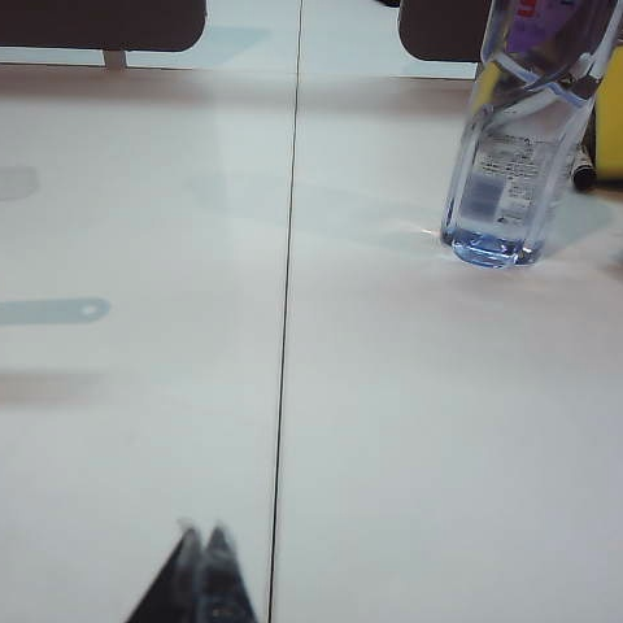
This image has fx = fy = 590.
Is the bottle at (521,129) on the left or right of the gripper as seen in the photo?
right
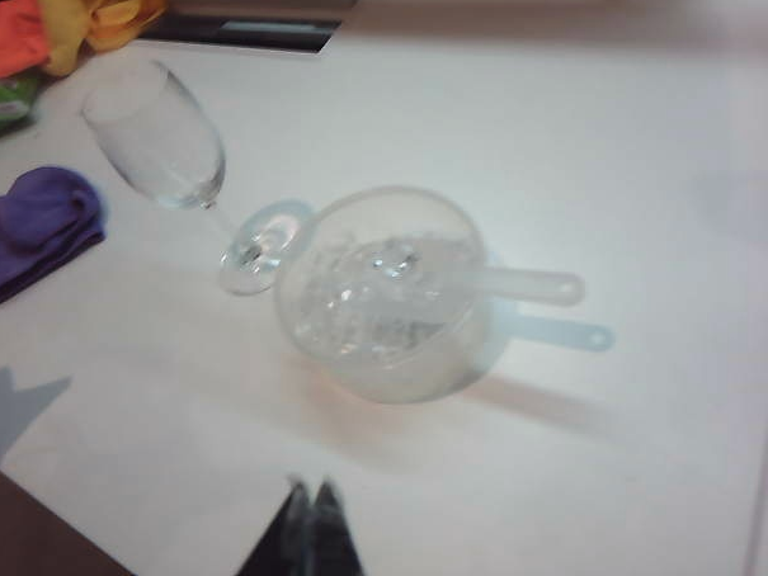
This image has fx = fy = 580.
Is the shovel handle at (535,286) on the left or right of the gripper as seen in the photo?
right
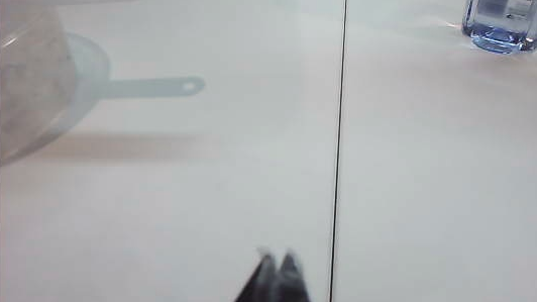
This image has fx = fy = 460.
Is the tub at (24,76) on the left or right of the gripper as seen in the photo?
left
